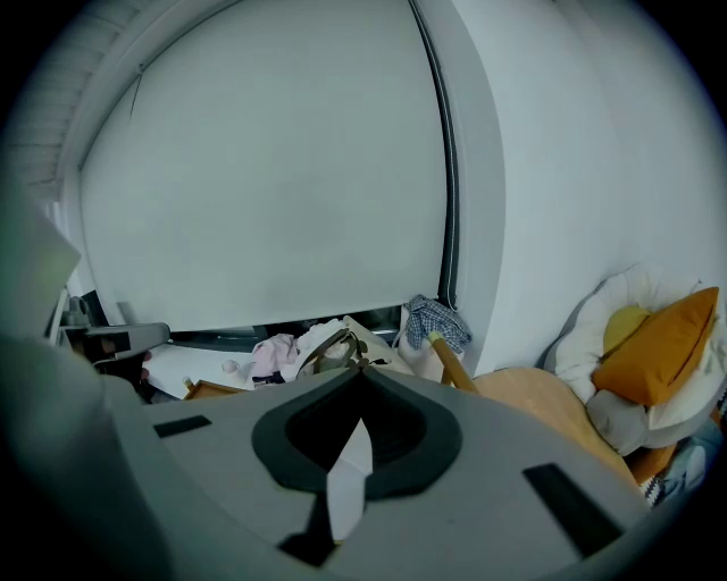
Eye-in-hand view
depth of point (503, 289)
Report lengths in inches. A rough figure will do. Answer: Approximately 16 in.
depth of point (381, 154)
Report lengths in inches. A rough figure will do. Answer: Approximately 20 in.
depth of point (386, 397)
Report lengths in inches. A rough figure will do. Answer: Approximately 3 in.
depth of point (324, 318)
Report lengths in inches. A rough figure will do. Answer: Approximately 30 in.
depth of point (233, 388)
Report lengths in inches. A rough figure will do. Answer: Approximately 14 in.
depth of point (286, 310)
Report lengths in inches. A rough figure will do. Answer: Approximately 28 in.
